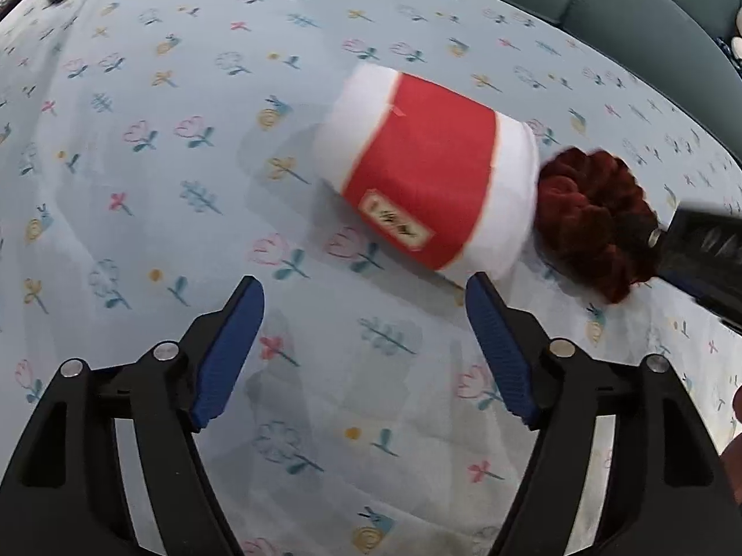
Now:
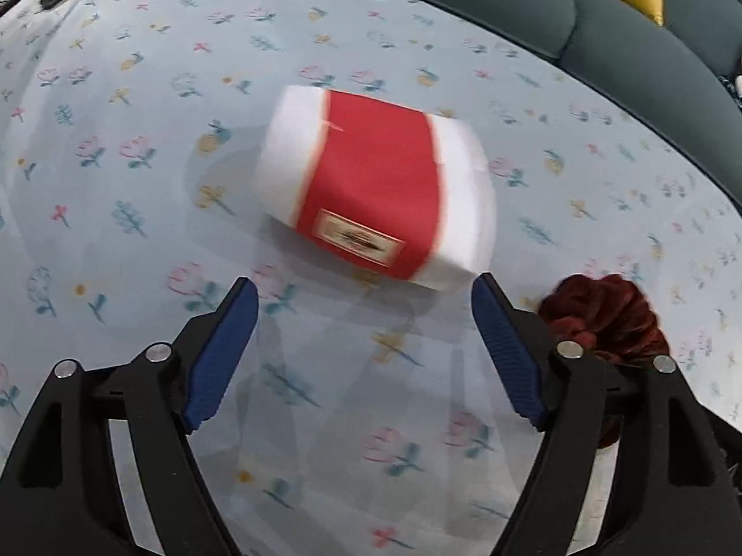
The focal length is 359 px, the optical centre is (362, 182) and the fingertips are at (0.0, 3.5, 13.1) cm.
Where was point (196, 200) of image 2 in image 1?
[267, 173]
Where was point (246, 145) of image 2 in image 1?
[309, 118]
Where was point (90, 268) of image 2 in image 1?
[164, 252]
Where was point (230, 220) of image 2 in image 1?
[306, 190]
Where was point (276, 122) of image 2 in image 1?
[343, 97]
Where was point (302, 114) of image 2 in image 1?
[370, 95]
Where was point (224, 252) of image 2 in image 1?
[306, 221]
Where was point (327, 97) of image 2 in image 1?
[397, 81]
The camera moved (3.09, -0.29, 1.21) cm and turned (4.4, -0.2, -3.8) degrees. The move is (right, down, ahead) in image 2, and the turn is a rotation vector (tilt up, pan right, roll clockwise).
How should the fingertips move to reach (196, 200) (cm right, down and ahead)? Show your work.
Match in image 1: (267, 173)
Lens distortion: too large to triangulate
Estimated depth ≈ 14.5 cm
Right of the camera ≈ -7.3 cm
Down from the camera ≈ 0.8 cm
From the fingertips = (right, down, depth) − fingertips = (-7.3, 0.8, 14.5) − (0.0, 3.5, 13.1) = (-7.3, -2.7, 1.4) cm
If I closed now, would that point be between the fingertips? no
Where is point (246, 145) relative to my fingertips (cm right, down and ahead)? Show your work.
Match in image 1: (309, 118)
Lens distortion: small
Without the rotation = (309, 118) rotated by (-4.4, 0.2, 3.8) degrees = (314, 143)
Parallax in x = 314 − 246 = 68 px
Pixels from centre = 314 − 362 = -48 px
Depth = (focal length × move right − pixels from centre × move ahead) / parallax = (359 × 3.09 − (-48) × 1.21) / 68 = (1109.31 − (-58.08)) / 68 = 1167.39 / 68 = 17.2 cm
Right of the camera ≈ -5.8 cm
Down from the camera ≈ -1.8 cm
From the fingertips = (right, down, depth) − fingertips = (-5.8, -1.8, 17.2) − (0.0, 3.5, 13.1) = (-5.8, -5.3, 4.1) cm
If I closed now, would that point be between the fingertips? no
